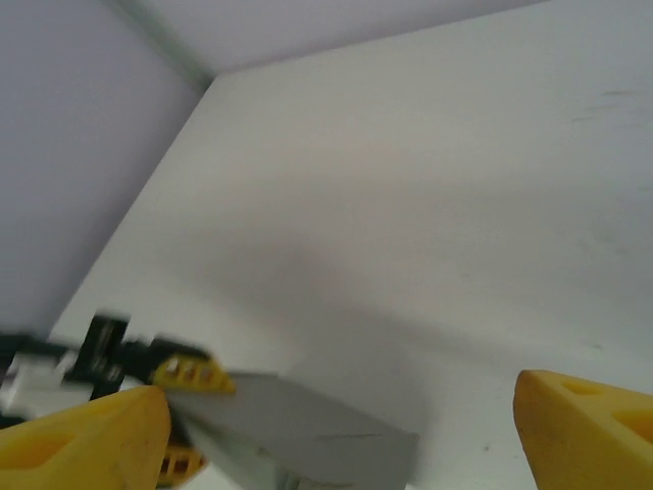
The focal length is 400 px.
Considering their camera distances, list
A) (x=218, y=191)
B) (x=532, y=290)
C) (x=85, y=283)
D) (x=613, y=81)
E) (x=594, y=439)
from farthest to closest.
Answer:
(x=85, y=283)
(x=218, y=191)
(x=613, y=81)
(x=532, y=290)
(x=594, y=439)

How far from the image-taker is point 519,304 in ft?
0.950

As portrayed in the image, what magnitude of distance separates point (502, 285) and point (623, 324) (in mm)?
79

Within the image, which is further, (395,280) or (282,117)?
(282,117)

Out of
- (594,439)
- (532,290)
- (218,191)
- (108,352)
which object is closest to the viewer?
(594,439)

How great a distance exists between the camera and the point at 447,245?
0.347 metres

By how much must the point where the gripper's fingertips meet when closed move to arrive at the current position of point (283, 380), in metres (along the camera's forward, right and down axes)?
(0.266, -0.042, 0.087)

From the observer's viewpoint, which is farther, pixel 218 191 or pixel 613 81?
pixel 218 191

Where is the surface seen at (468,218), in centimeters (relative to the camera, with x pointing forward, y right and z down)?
(34.8, 12.3, -2.2)

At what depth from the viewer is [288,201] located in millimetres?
503

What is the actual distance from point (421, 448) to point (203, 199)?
0.483m

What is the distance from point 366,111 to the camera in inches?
19.73

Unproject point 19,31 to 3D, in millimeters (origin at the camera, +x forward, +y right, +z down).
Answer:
(612, -478, -330)

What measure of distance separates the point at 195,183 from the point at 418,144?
40.1 centimetres

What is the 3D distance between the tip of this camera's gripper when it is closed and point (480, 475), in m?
0.217

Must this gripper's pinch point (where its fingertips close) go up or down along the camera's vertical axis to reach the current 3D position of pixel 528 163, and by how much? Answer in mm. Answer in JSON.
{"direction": "up", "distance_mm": 105}

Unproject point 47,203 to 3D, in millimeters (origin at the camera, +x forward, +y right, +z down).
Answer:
(682, -486, -70)

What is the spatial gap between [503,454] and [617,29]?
374mm

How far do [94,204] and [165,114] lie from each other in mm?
224

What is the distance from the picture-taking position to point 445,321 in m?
0.316

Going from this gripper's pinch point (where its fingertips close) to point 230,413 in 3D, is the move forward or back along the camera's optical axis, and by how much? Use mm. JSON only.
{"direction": "forward", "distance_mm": 134}

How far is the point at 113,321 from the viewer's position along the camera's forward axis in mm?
246

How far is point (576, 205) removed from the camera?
301 millimetres

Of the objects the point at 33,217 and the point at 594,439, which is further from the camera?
the point at 33,217

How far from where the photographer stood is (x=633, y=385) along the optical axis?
23.2 cm

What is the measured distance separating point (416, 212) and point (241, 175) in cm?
31.2

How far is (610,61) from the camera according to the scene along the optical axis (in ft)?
1.128
